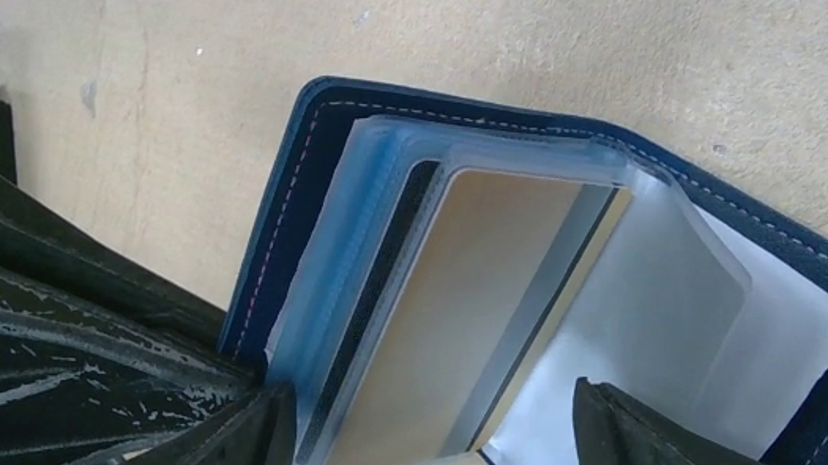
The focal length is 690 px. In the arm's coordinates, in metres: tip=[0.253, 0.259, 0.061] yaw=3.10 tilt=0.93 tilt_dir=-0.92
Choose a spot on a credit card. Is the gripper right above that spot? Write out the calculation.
Credit card: at (475, 317)
Going straight down, the gripper lands at: (475, 354)
Offset right in the image ≈ 0.002 m
Offset up in the image ≈ 0.009 m
Image right, in the arm's axes = (cos(yaw), sin(yaw)) = (cos(3.10), sin(3.10)) = (-0.999, 0.042)
Image up, in the arm's axes = (-sin(yaw), cos(yaw)) = (-0.042, -0.999)
Move = offset right × image right + offset up × image up = 0.002 × (-0.999, 0.042) + 0.009 × (-0.042, -0.999) = (-0.002, -0.009) m
New position = tip + move = (0.253, 0.259) + (-0.002, -0.009) = (0.251, 0.250) m
Length of the move = √((-0.002)² + (-0.009)²) = 0.009 m
Lined up (within 0.02 m)? 0.009 < 0.02, so yes
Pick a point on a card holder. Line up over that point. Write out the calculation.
Card holder: at (308, 175)
Going straight down, the gripper lands at: (475, 354)
Offset right in the image ≈ -0.004 m
Offset up in the image ≈ 0.042 m
Image right, in the arm's axes = (cos(yaw), sin(yaw)) = (cos(3.10), sin(3.10)) = (-0.999, 0.042)
Image up, in the arm's axes = (-sin(yaw), cos(yaw)) = (-0.042, -0.999)
Move = offset right × image right + offset up × image up = -0.004 × (-0.999, 0.042) + 0.042 × (-0.042, -0.999) = (0.002, -0.042) m
New position = tip + move = (0.253, 0.259) + (0.002, -0.042) = (0.255, 0.217) m
Length of the move = √(0.002² + (-0.042)²) = 0.042 m
Lined up to begin with (within 0.02 m)? 0.042 ≥ 0.02, so no
